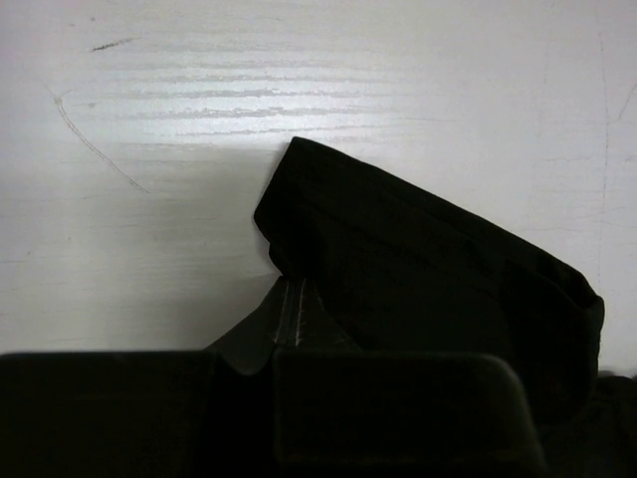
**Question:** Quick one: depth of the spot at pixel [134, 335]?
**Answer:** 5.7 inches

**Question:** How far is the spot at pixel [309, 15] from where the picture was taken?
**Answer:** 5.2 inches

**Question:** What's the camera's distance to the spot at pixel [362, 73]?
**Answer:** 5.5 inches

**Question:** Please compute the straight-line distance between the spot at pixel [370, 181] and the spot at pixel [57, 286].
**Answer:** 4.7 inches

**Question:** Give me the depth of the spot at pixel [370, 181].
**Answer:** 5.9 inches

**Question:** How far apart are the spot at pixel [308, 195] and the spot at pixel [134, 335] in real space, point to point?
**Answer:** 3.3 inches

